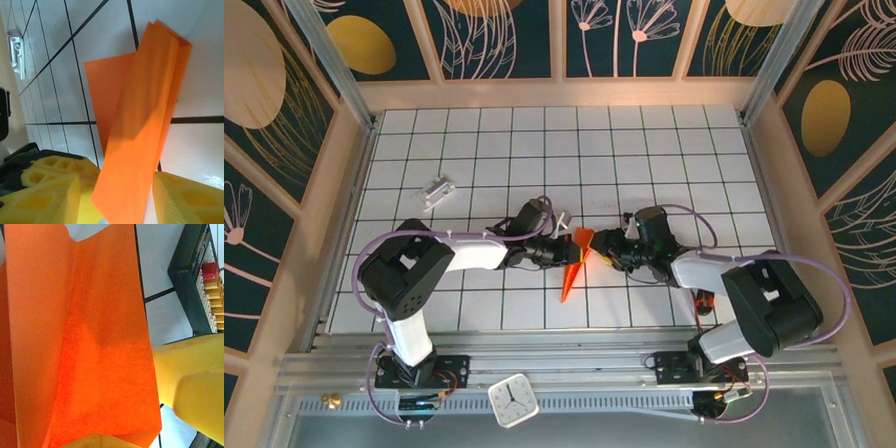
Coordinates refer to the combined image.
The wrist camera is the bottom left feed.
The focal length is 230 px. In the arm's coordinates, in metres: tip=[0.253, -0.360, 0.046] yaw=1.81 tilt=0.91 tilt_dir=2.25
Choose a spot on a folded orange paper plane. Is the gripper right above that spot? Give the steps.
Folded orange paper plane: at (84, 339)
Going straight down, the gripper lands at: (56, 429)
Gap right in the image ≈ 0.017 m
Gap up in the image ≈ 0.043 m
Image right, in the arm's axes = (cos(yaw), sin(yaw)) = (cos(1.81), sin(1.81)) = (-0.237, 0.972)
Image up, in the arm's axes = (-sin(yaw), cos(yaw)) = (-0.972, -0.237)
Move = gap right × image right + gap up × image up = 0.017 × (-0.237, 0.972) + 0.043 × (-0.972, -0.237) = (-0.046, 0.006) m
Goal = tip + move = (0.253, -0.360) + (-0.046, 0.006) = (0.207, -0.354) m
Distance to move = √((-0.046)² + 0.006²) = 0.046 m
Lined up (within 0.02 m)? 0.046 ≥ 0.02, so no
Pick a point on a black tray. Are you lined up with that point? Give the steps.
Black tray: at (186, 267)
Going straight down, the gripper lands at: (56, 429)
Gap right in the image ≈ 0.133 m
Gap up in the image ≈ 0.103 m
Image right, in the arm's axes = (cos(yaw), sin(yaw)) = (cos(1.81), sin(1.81)) = (-0.237, 0.972)
Image up, in the arm's axes = (-sin(yaw), cos(yaw)) = (-0.972, -0.237)
Move = gap right × image right + gap up × image up = 0.133 × (-0.237, 0.972) + 0.103 × (-0.972, -0.237) = (-0.132, 0.105) m
Goal = tip + move = (0.253, -0.360) + (-0.132, 0.105) = (0.121, -0.255) m
Distance to move = √((-0.132)² + 0.105²) = 0.169 m
Lined up (within 0.02 m)? 0.169 ≥ 0.02, so no
